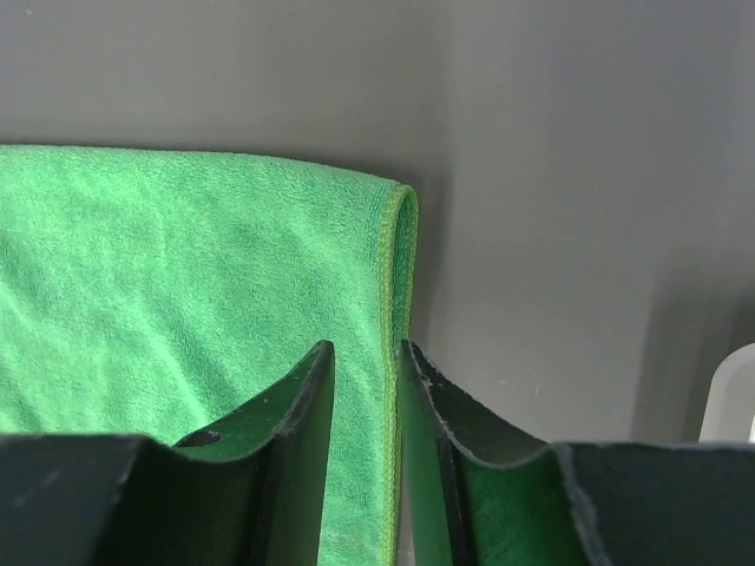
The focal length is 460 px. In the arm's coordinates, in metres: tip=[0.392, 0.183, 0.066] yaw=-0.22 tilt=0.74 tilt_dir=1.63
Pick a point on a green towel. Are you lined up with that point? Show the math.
Green towel: pixel (171, 280)
Where the gripper would land, going straight down: (391, 321)
Offset right in the picture ≈ -0.104 m
Offset up in the picture ≈ 0.012 m
Picture right, in the arm's axes = (cos(yaw), sin(yaw)) = (cos(-0.22), sin(-0.22)) = (0.976, -0.218)
Picture up, in the arm's axes = (-sin(yaw), cos(yaw)) = (0.218, 0.976)
Move = offset right * picture right + offset up * picture up = -0.104 * (0.976, -0.218) + 0.012 * (0.218, 0.976) = (-0.099, 0.034) m
Goal = tip + move = (0.392, 0.183) + (-0.099, 0.034) = (0.293, 0.217) m
Distance to move = sqrt((-0.099)^2 + 0.034^2) = 0.105 m
Lined up (within 0.02 m)? 0.105 >= 0.02, so no
